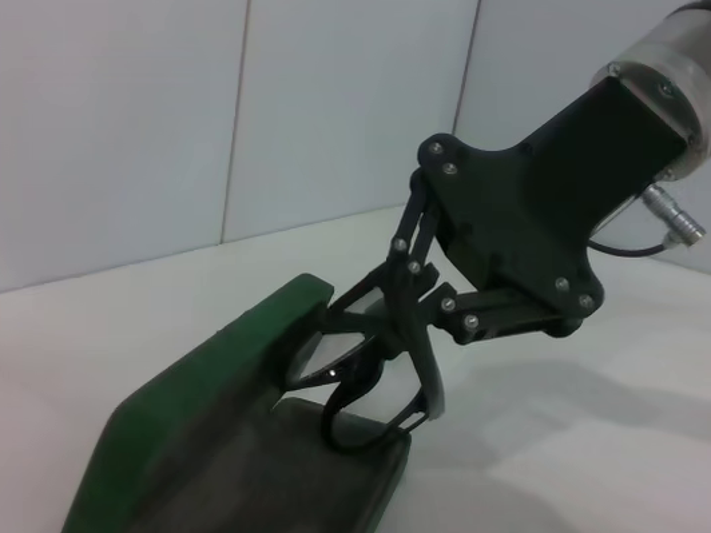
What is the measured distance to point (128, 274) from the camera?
0.55 m

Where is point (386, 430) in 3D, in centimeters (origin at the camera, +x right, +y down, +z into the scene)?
(1.4, 7.5, 37.0)

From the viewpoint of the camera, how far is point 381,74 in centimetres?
76.9

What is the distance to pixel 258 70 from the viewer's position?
61.4 centimetres

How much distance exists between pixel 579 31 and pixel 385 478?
2.122 feet

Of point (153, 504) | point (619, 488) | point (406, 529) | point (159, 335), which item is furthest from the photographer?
point (159, 335)

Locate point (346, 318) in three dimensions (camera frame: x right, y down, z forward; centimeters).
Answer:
(-0.3, 2.1, 32.2)

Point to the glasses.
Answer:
[332, 424]

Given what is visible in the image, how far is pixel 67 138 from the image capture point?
48.6 cm

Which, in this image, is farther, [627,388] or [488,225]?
[627,388]

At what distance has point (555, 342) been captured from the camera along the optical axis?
0.56 m

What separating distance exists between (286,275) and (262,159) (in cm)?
10.9

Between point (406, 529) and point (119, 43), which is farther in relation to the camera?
point (119, 43)

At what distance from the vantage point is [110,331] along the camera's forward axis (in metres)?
0.46

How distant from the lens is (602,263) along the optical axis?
0.79 metres

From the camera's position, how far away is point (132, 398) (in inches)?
9.24

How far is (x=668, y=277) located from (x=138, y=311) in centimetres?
52.4

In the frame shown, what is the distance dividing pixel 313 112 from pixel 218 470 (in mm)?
425
